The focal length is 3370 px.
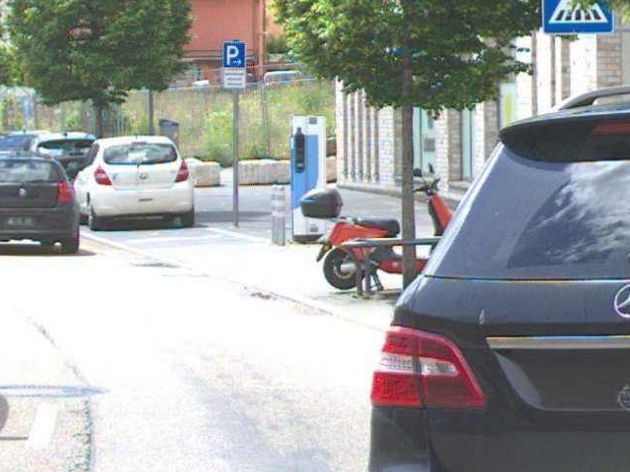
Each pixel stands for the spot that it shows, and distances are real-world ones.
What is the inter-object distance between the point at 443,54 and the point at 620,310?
87.6 ft

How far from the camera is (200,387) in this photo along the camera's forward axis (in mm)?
22460

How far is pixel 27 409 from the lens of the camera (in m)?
20.6

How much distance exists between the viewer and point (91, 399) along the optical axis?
70.1ft

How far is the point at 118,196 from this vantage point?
54.9m

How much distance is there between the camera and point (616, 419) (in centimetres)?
825

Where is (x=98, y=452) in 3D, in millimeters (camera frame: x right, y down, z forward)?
(-1138, 1136, 17862)

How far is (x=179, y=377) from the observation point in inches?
928

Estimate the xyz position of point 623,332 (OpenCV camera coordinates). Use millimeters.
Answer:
(752, 236, 8193)

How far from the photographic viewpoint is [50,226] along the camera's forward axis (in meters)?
46.3

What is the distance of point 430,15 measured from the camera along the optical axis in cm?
3369

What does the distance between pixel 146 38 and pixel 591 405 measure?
51.2 meters

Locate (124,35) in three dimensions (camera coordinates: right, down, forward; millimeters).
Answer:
(-3401, -3556, 60541)

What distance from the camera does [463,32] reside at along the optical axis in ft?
113

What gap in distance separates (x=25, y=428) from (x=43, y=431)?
0.38 feet
